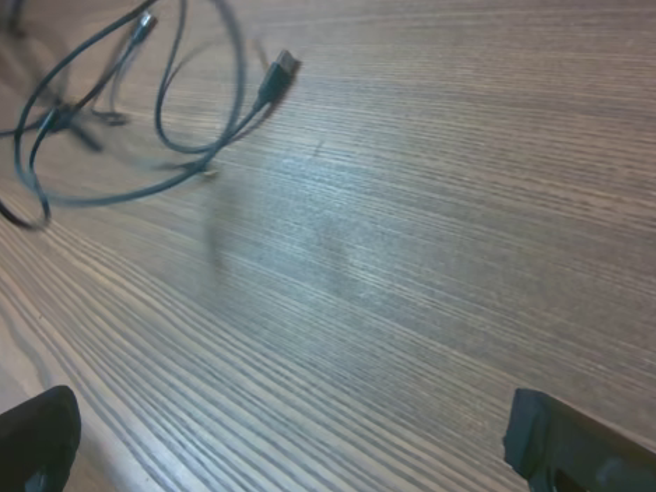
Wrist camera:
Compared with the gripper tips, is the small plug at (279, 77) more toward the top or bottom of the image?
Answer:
Top.
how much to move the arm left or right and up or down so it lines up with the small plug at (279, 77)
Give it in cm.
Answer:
1.8cm to the left, then 4.5cm up.
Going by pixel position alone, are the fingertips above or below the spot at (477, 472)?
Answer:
Above.
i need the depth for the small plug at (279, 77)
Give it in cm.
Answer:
33.9cm.
